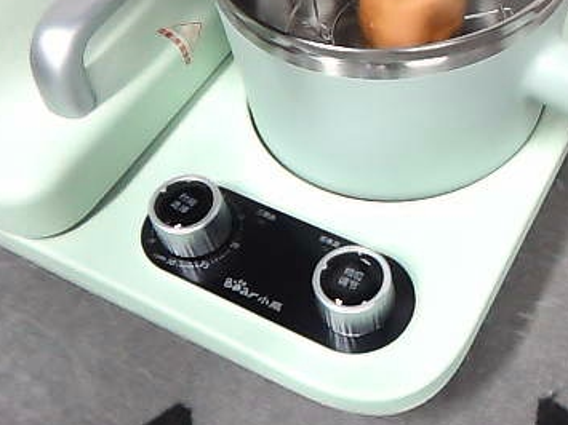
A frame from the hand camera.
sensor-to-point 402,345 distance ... 0.294 m
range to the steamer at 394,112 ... 0.287 m
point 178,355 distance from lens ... 0.370 m
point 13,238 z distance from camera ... 0.359 m
